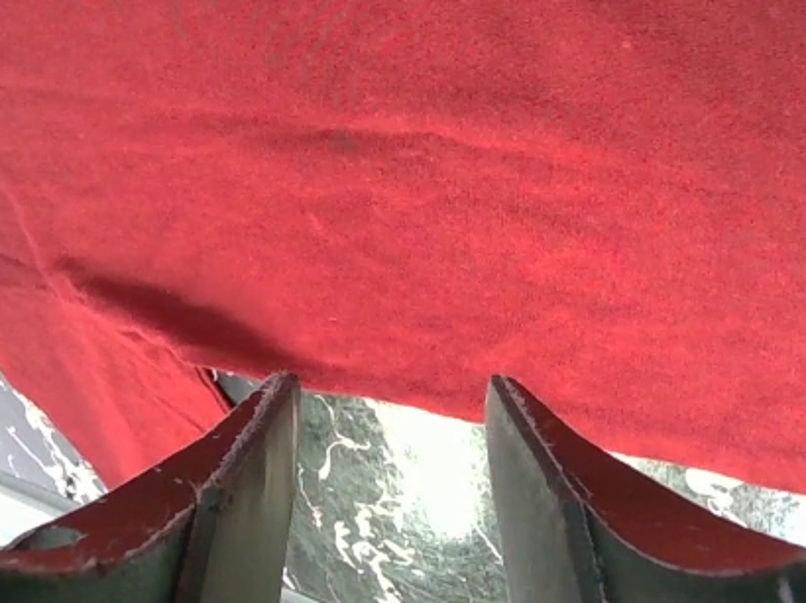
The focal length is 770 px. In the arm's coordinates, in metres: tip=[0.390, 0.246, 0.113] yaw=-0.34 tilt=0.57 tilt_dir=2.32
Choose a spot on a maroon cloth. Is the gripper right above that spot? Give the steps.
Maroon cloth: at (620, 109)
Where the gripper would land: (564, 181)
Offset right in the picture: about 0.013 m
Offset up in the picture: about 0.025 m
Picture right, in the arm's axes = (cos(yaw), sin(yaw)) = (cos(-0.34), sin(-0.34)) = (0.943, -0.333)
Picture up, in the arm's axes = (-sin(yaw), cos(yaw)) = (0.333, 0.943)
Move = offset right * picture right + offset up * picture up = 0.013 * (0.943, -0.333) + 0.025 * (0.333, 0.943) = (0.021, 0.019) m
Target = tip + move = (0.390, 0.246) + (0.021, 0.019) = (0.411, 0.265) m
Distance to move = sqrt(0.021^2 + 0.019^2) = 0.028 m
Lined up (within 0.02 m)? 0.028 >= 0.02, so no
